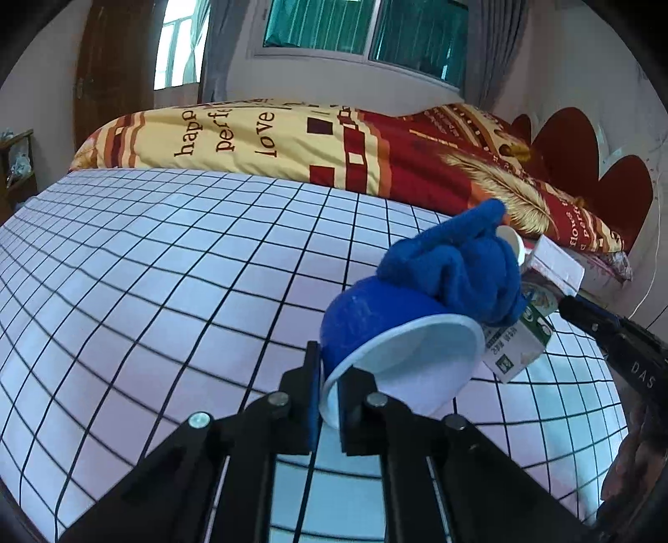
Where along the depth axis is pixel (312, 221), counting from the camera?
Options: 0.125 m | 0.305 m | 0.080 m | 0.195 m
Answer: 0.305 m
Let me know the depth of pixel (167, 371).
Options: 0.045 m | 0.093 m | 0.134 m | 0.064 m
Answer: 0.134 m
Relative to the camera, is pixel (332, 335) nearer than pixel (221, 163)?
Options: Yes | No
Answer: Yes
